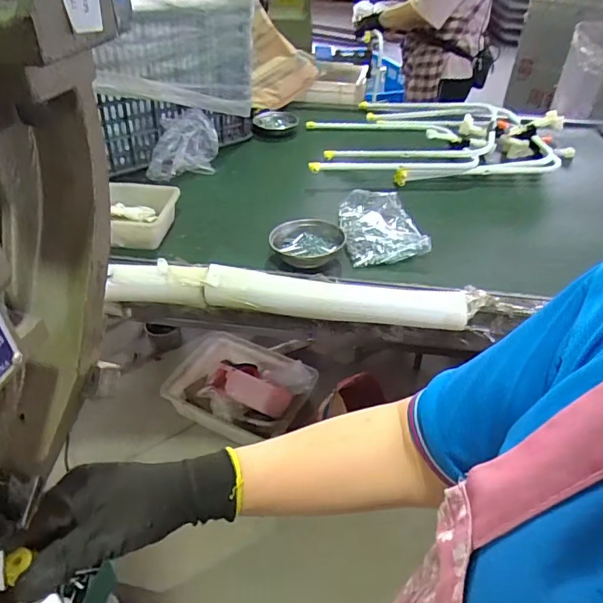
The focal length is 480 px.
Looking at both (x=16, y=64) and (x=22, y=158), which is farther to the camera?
(x=22, y=158)

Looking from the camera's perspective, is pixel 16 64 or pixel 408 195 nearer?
pixel 16 64

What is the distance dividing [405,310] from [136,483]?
0.645 m

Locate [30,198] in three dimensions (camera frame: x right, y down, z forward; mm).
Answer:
(-139, -53, 244)

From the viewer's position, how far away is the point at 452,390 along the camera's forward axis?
0.341 metres

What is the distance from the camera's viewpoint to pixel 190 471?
1.154 feet

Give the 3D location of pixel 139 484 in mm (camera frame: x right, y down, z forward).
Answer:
(-114, 128, 334)

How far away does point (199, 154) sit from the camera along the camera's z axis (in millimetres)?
1413

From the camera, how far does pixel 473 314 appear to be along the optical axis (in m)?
0.876

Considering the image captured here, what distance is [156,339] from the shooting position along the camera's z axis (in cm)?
204.8

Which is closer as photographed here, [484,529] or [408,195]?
[484,529]

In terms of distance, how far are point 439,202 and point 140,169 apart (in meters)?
0.836

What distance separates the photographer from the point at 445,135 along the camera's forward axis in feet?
5.082

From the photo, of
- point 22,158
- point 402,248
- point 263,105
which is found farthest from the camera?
point 263,105

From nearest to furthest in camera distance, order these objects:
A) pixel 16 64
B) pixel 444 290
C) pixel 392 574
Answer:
1. pixel 16 64
2. pixel 444 290
3. pixel 392 574

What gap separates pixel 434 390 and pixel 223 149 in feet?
4.360

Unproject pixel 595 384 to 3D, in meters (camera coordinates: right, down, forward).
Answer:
(0.130, 0.037, 0.210)

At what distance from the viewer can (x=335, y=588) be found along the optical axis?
122.6 centimetres

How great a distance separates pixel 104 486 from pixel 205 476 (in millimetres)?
69

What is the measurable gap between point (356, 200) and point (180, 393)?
1032mm

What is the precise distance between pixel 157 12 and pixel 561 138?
1.247 m

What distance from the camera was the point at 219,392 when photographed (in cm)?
164.2

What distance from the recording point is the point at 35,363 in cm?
25.9
